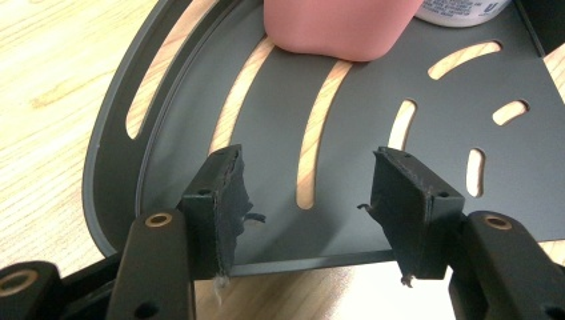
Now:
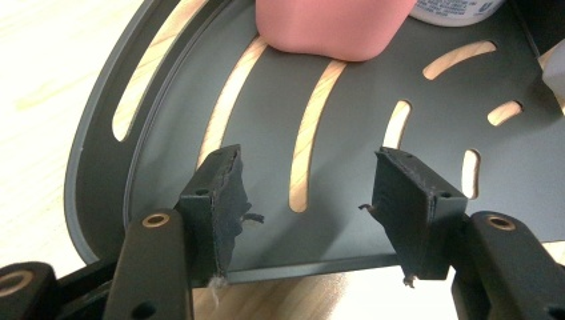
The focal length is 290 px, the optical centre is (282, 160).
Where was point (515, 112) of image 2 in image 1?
[520, 112]
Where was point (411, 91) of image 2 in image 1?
[416, 91]
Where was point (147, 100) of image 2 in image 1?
[158, 99]
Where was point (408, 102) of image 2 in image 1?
[413, 101]
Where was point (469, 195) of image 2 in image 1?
[474, 193]
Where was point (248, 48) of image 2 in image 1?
[256, 49]
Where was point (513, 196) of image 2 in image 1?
[517, 195]
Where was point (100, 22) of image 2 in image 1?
[112, 23]
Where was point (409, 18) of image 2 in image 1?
[415, 18]
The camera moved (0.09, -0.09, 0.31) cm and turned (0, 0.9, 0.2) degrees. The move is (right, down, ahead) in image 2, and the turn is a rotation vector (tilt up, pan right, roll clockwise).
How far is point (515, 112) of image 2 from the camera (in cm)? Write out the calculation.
Match in image 1: (520, 112)
Lens distortion: small
With the camera's turn undone = (520, 112) rotated by (0, -0.9, -0.2) degrees = (512, 112)
Parallax in x = 512 - 515 = -3 px, too small to triangulate
Estimated depth ≈ 15.4 cm
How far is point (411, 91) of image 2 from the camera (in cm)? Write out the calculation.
Match in image 1: (416, 91)
Lens distortion: small
With the camera's turn undone = (416, 91) rotated by (0, -0.9, -0.2) degrees = (410, 91)
Parallax in x = 410 - 411 = -1 px, too small to triangulate
Estimated depth ≈ 15.0 cm
